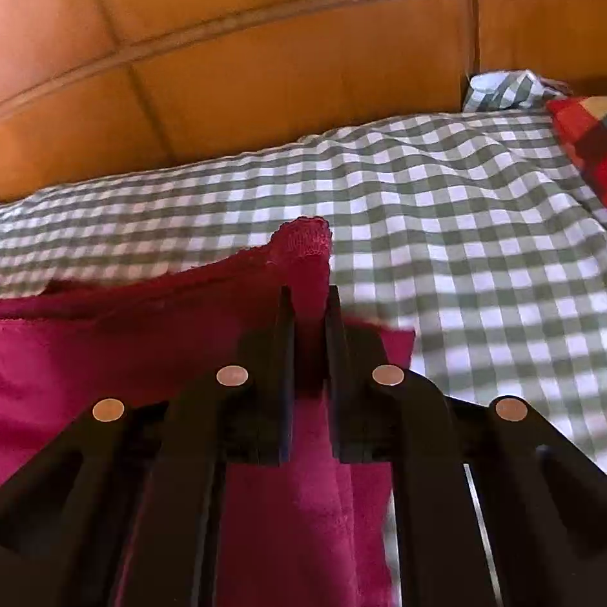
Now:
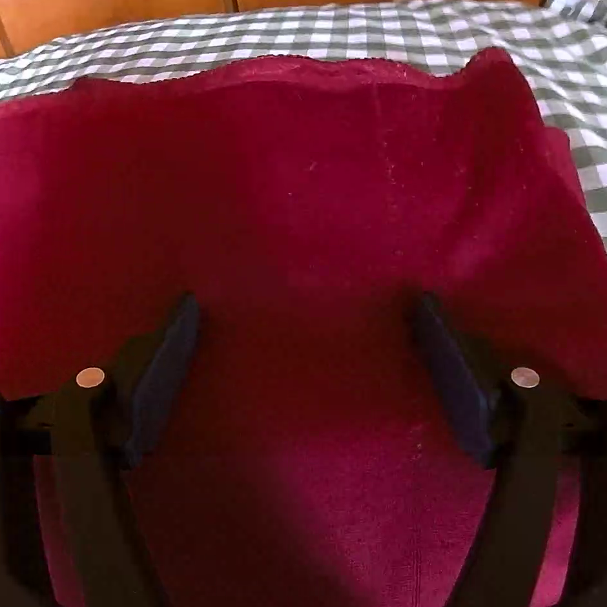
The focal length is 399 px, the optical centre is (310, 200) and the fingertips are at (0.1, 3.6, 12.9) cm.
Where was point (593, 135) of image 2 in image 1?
[455, 312]
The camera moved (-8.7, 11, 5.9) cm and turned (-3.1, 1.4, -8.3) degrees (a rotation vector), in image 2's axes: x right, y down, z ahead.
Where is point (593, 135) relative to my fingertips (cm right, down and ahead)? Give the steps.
In image 1: (455, 312)
Lens distortion: too large to triangulate
Estimated depth ≈ 18.8 cm
Right of the camera ≈ 16.5 cm
Down from the camera ≈ -3.8 cm
From the fingertips = (right, down, depth) - fingertips = (16.5, -3.8, 18.8) - (0.1, 3.6, 12.9) = (16.4, -7.4, 5.9) cm
Between the fingers? no
